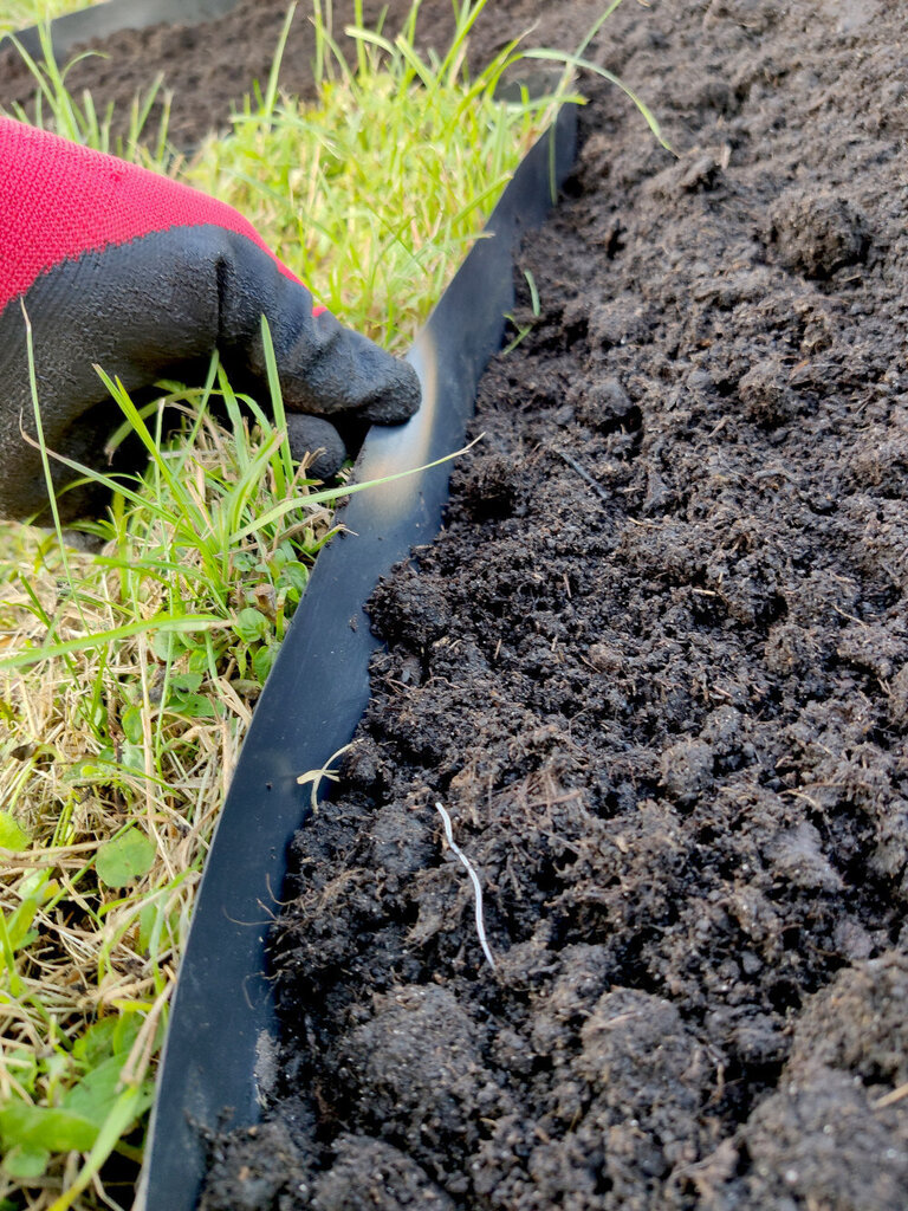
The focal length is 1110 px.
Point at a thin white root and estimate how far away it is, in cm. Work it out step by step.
Pixel: (471, 879)
Edges: (436, 801), (494, 967)
Span in pixels = sqrt((494 - 436)**2 + (967 - 801)**2) = 176 px
True span ~ 5.5 cm
Distance from the camera = focal length * true span / span in pixels = 1110 * 5.5 / 176 = 34.7 cm
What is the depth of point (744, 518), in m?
0.420
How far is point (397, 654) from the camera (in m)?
0.434
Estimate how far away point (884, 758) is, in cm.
34.5
